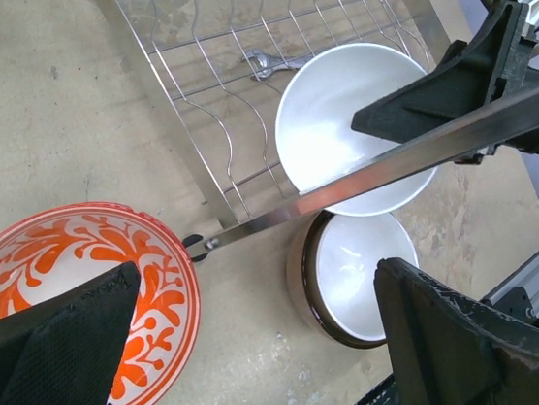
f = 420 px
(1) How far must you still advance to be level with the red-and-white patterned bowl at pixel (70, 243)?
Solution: about 54mm
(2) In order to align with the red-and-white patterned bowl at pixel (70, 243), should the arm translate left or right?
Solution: left
